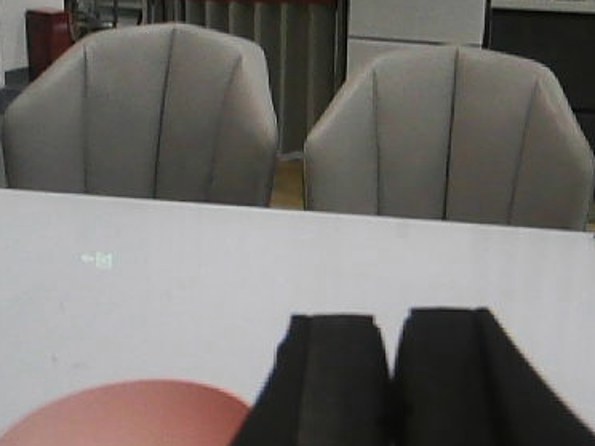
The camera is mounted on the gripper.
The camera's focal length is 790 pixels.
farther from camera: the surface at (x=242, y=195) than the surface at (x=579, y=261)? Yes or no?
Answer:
Yes.
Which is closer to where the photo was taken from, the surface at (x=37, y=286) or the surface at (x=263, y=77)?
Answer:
The surface at (x=37, y=286).
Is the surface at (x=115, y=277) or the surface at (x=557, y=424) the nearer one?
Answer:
The surface at (x=557, y=424).
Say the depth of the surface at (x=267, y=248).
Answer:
83.3 cm.
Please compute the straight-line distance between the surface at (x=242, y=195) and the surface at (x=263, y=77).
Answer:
21.6 cm.
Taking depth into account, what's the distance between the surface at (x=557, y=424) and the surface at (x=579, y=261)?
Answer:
76.8 cm.
